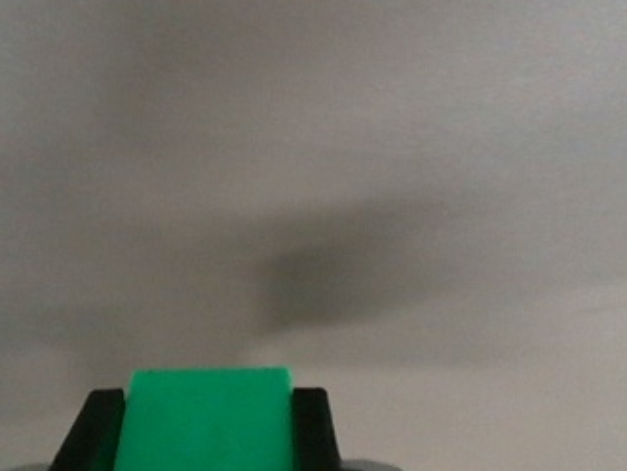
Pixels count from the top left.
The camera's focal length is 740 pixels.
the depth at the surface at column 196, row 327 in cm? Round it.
20
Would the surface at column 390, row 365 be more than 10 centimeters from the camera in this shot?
Yes.
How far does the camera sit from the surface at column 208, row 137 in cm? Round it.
17
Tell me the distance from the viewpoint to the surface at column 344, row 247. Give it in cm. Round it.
19
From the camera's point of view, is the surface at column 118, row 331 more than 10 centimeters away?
Yes.
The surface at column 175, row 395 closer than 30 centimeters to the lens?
Yes.
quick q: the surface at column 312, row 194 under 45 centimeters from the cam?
Yes.
